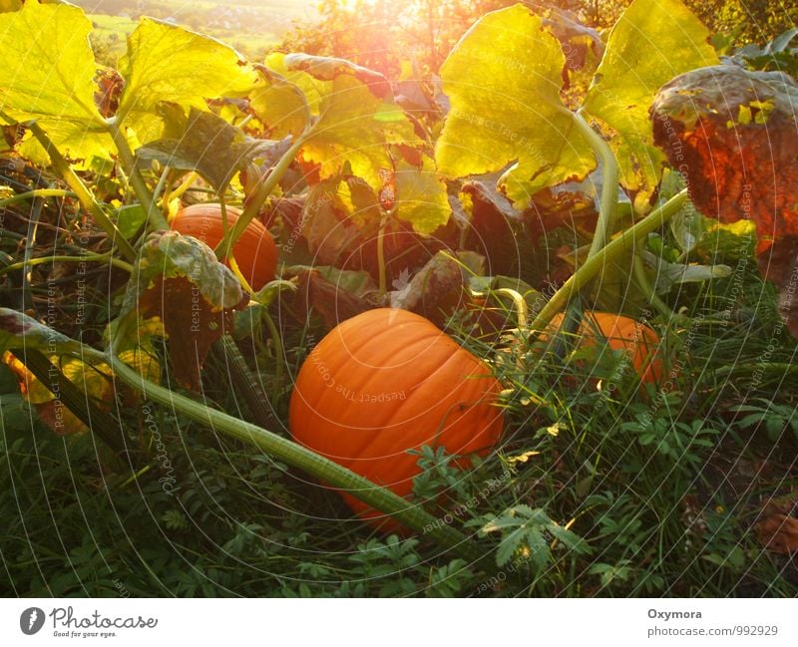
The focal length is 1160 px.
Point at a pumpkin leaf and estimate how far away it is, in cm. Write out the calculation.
Location: (182, 299)
Endpoints: (164, 231), (198, 389)
Span in the image = √((198 - 164)² + (389 - 231)²) = 162 px
Real span ≈ 22.8 cm
Depth = focal length · real span / span in the image = 1160 · 22.8 / 162 = 163.3 cm
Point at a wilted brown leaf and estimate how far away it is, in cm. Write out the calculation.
Location: (186, 324)
Endpoints: (163, 276), (200, 385)
Span in the image = √((200 - 163)² + (385 - 276)²) = 115 px
Real span ≈ 16.5 cm
Depth = focal length · real span / span in the image = 1160 · 16.5 / 115 = 166.4 cm
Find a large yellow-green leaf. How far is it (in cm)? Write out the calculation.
Location: (176, 73)
Endpoints: (125, 83), (241, 60)
Span in the image = √((241 - 125)² + (83 - 60)²) = 118 px
Real span ≈ 18.4 cm
Depth = focal length · real span / span in the image = 1160 · 18.4 / 118 = 180.9 cm
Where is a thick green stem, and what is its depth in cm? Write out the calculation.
Location: (305, 464)
Endpoints: (87, 353), (494, 565)
Span in the image = √((494 - 87)² + (565 - 353)²) = 459 px
Real span ≈ 64.0 cm
Depth = focal length · real span / span in the image = 1160 · 64.0 / 459 = 161.7 cm
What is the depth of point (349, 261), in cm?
213.8
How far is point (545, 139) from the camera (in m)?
1.99
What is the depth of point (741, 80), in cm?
160.1
